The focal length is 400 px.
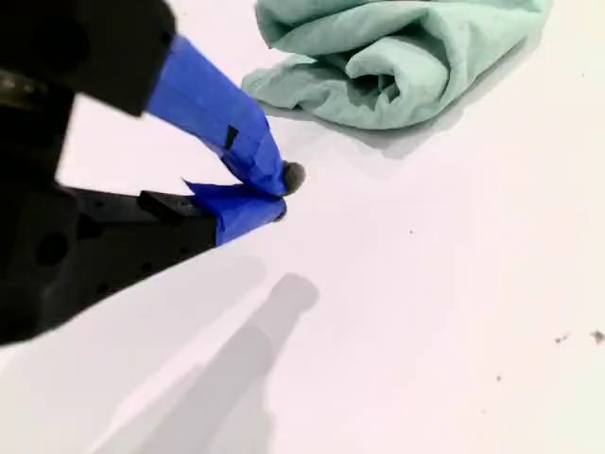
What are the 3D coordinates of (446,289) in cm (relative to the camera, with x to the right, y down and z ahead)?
(3.8, 2.4, 12.6)

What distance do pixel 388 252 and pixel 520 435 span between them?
2.78 inches

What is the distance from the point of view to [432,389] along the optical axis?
10.6 centimetres

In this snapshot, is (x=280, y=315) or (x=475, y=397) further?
(x=280, y=315)

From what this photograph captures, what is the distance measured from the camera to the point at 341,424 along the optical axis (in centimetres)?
10.9

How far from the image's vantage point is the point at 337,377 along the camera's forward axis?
119mm

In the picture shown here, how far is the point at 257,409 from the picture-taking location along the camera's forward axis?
0.12m

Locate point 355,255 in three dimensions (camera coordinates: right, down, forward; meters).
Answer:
(0.012, 0.015, 0.152)

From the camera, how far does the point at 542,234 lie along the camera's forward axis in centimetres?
12.9

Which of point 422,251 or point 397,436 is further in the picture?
point 422,251

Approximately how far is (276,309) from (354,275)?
0.03m

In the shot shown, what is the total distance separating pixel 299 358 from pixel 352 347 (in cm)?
1.8

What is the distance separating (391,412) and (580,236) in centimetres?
7.8

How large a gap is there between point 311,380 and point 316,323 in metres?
0.02

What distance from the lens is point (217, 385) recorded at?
5.31 inches

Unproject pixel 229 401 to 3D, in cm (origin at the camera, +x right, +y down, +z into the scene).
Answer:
(-2.9, 6.3, 12.9)

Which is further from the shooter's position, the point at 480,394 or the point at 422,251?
the point at 422,251

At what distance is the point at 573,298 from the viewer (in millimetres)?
109

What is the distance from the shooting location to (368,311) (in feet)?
0.43

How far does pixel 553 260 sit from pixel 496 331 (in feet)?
0.10

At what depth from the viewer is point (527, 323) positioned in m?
0.11
